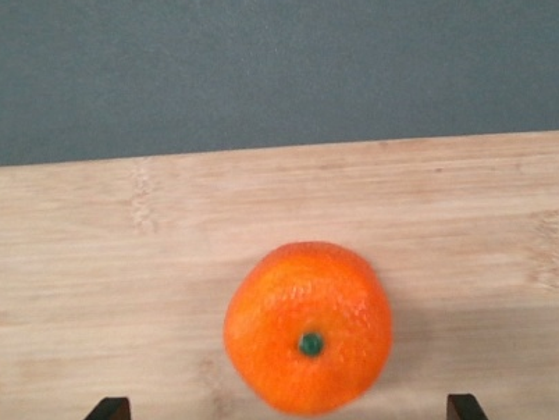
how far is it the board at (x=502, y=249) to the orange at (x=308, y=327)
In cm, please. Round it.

about 10 cm

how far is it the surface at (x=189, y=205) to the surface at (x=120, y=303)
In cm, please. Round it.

about 6 cm

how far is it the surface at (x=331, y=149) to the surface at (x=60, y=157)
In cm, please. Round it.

about 13 cm

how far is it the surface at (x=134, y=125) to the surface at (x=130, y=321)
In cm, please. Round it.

about 9 cm

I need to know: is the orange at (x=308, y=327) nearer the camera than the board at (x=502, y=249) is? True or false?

true

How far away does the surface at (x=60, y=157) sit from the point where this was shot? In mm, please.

about 269 mm

